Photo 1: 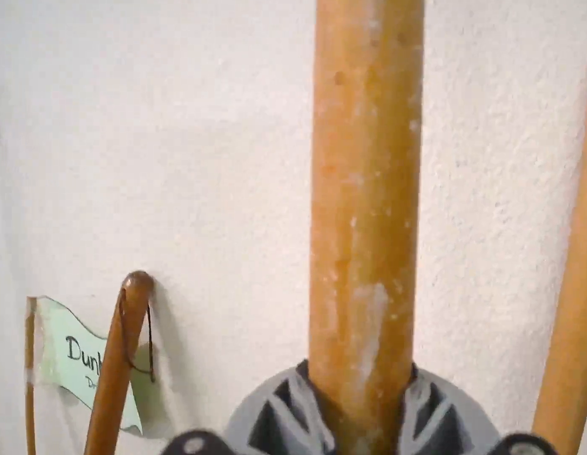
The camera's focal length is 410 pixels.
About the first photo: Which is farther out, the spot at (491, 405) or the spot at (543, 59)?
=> The spot at (491, 405)
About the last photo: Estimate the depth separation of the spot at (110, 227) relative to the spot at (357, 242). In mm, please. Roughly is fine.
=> Approximately 403 millimeters
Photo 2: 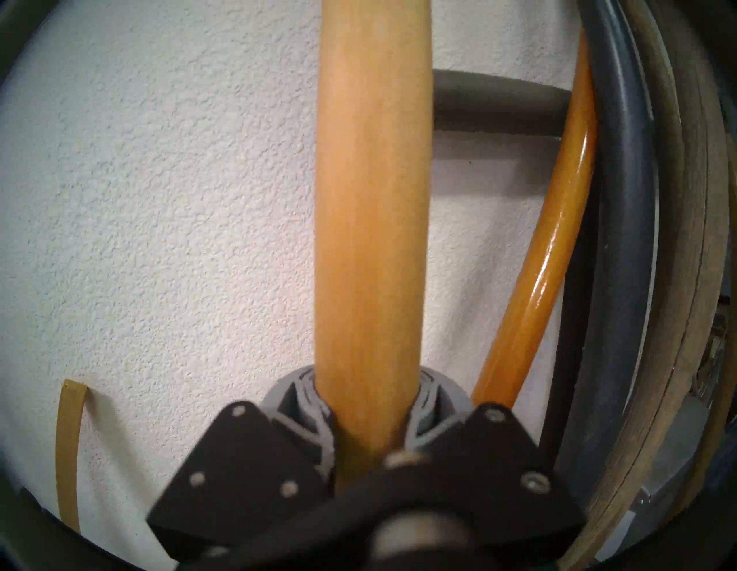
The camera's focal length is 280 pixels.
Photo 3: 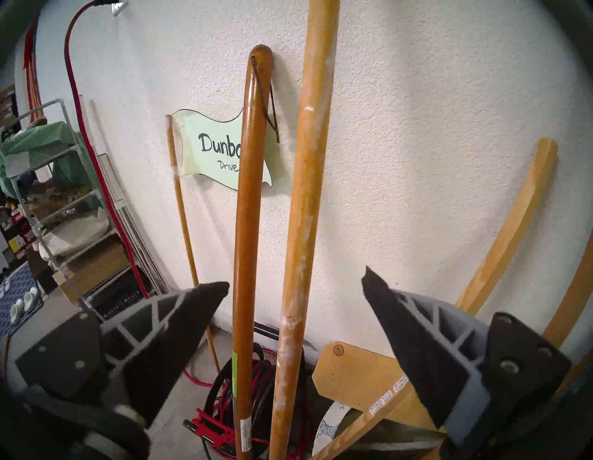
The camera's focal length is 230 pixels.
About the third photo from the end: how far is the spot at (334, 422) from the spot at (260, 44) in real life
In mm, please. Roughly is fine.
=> Approximately 338 millimeters
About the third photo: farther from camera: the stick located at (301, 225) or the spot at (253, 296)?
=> The spot at (253, 296)
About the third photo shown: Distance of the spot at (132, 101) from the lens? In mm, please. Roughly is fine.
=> Approximately 453 millimeters
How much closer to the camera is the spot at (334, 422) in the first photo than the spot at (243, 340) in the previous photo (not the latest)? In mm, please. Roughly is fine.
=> 101 millimeters
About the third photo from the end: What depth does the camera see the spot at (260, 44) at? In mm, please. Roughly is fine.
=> Approximately 360 millimeters
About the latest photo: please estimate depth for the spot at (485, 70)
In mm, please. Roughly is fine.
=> Approximately 181 millimeters
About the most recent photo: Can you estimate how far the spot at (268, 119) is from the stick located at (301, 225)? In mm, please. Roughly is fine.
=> Approximately 173 millimeters
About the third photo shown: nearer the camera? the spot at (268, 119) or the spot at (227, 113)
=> The spot at (268, 119)
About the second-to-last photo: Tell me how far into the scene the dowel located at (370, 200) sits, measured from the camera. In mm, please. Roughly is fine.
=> Approximately 73 millimeters
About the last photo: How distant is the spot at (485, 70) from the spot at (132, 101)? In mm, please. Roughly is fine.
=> Approximately 643 millimeters
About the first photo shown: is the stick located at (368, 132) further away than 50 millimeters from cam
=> Yes
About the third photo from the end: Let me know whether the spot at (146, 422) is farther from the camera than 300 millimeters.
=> Yes
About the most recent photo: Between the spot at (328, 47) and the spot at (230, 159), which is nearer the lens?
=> The spot at (328, 47)
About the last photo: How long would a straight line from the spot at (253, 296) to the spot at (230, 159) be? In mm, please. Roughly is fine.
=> Approximately 242 millimeters
